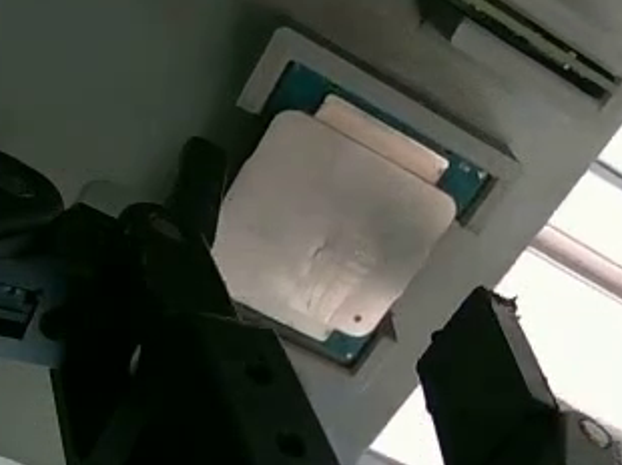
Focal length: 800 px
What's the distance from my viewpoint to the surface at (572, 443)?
~111 millimetres
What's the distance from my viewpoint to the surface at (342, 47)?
~162 millimetres
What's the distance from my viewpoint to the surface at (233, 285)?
~169 millimetres
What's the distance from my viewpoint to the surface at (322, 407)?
~199 millimetres
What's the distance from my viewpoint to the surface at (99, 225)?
~115 millimetres
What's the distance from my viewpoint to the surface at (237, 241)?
~164 millimetres
